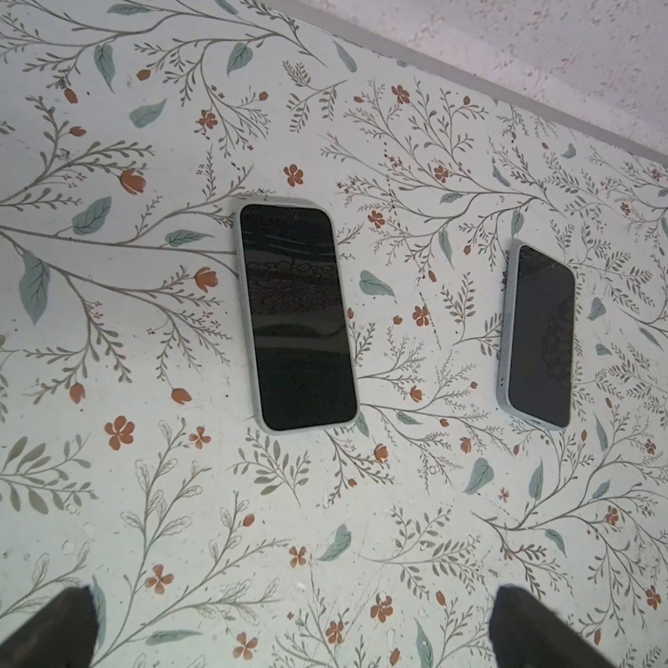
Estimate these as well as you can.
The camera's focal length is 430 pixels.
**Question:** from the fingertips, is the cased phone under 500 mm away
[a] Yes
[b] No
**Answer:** [a] Yes

